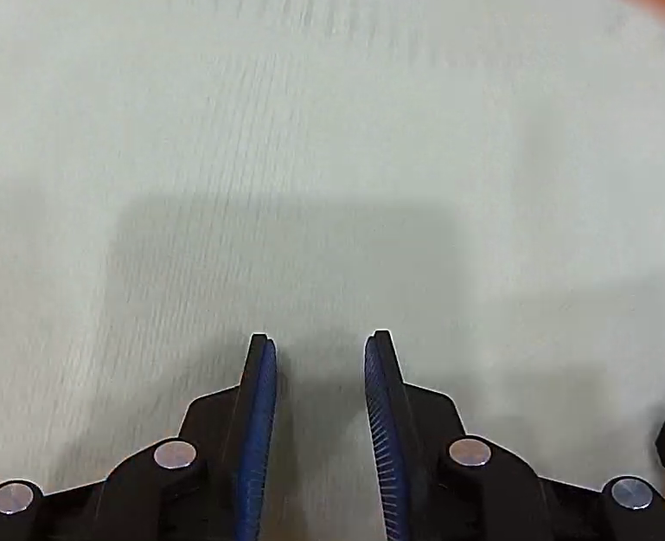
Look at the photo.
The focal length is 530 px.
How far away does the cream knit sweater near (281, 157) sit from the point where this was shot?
17.3 centimetres.
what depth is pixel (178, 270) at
15.0 centimetres, roughly.
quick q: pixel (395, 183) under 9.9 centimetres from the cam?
nope
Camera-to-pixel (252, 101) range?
I'd say 17.8 centimetres.
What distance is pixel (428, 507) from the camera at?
Approximately 7.6 centimetres.
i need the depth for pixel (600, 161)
Maybe 21.4 centimetres.
